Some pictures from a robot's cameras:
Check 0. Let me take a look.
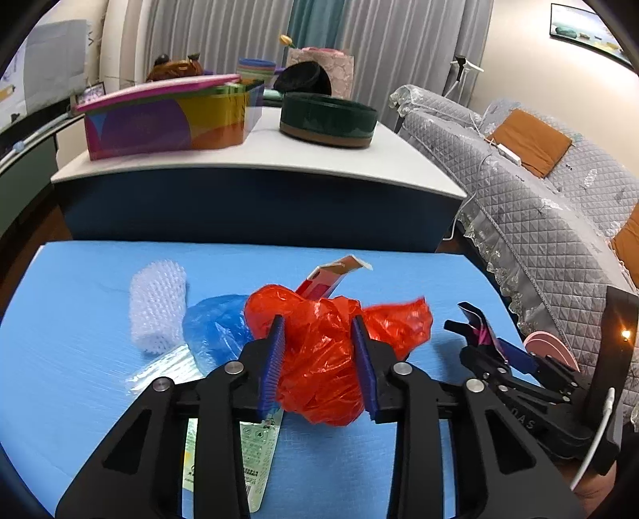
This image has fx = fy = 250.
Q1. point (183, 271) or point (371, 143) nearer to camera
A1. Point (183, 271), it seems.

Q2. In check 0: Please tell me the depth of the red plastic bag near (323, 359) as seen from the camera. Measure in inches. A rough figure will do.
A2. It's 4 inches away.

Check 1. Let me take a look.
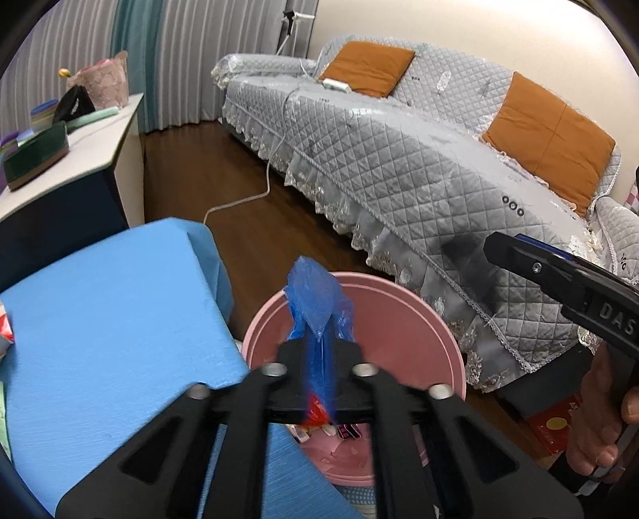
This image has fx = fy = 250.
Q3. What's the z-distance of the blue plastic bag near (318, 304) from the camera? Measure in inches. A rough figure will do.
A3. Roughly 5 inches from the viewpoint.

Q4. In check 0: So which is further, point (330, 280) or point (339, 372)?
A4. Point (330, 280) is the more distant one.

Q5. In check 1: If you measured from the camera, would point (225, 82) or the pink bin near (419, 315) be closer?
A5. The closer one is the pink bin near (419, 315).

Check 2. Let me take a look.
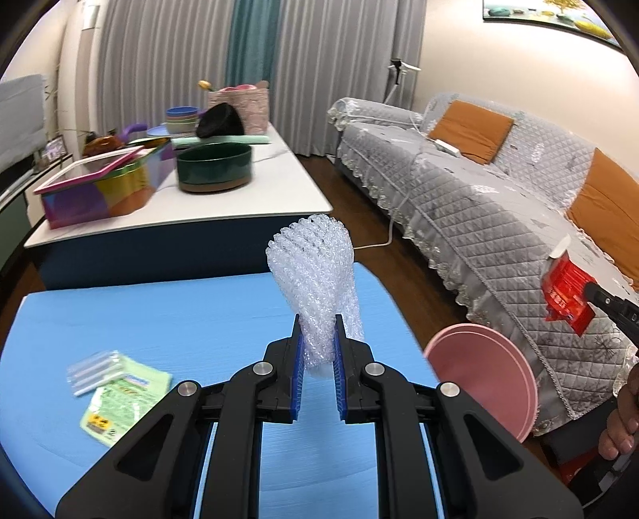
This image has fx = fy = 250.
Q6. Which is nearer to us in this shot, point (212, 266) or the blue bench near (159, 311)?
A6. The blue bench near (159, 311) is closer.

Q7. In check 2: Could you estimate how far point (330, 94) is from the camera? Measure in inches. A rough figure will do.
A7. Looks like 70 inches.

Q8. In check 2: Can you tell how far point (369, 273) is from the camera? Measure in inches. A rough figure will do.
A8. Depth: 16 inches.

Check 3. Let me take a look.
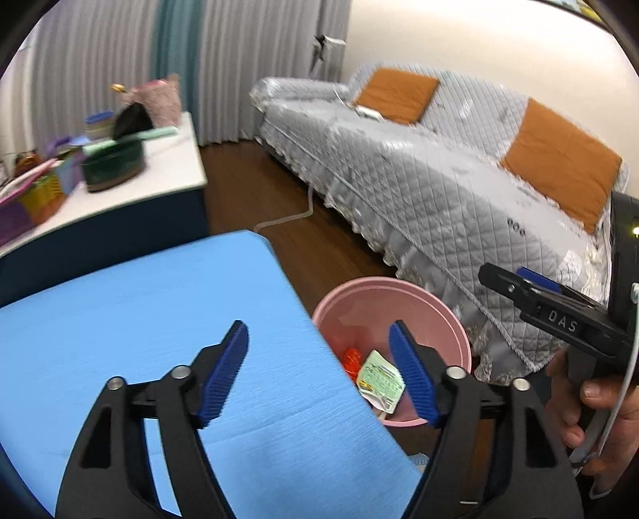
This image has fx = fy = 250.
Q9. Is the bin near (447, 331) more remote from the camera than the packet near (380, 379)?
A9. No

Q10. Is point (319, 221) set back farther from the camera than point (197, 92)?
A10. No

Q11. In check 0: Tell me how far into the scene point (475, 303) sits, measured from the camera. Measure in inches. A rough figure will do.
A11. I'd estimate 11 inches.

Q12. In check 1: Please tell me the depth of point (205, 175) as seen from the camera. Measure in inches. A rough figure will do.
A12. Close to 39 inches.

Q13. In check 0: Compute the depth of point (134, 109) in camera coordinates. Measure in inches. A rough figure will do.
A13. It's 7 inches away.

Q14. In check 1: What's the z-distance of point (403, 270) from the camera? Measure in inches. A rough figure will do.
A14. Approximately 23 inches.

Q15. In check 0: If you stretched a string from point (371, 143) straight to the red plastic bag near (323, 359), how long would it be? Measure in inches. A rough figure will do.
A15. Around 14 inches, point to point.

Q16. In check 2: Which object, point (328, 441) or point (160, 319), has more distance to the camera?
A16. It would be point (160, 319).

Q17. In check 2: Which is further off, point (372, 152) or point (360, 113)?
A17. Point (360, 113) sits farther back.

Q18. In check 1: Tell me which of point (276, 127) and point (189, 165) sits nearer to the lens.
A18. point (276, 127)

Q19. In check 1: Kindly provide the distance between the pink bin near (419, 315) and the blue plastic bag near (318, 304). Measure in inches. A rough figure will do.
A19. approx 9 inches

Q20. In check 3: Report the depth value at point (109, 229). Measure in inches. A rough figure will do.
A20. It's roughly 11 inches from the lens.

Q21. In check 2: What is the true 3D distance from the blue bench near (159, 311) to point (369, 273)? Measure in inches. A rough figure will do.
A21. 13 inches or so.

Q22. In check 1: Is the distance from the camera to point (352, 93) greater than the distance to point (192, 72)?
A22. No

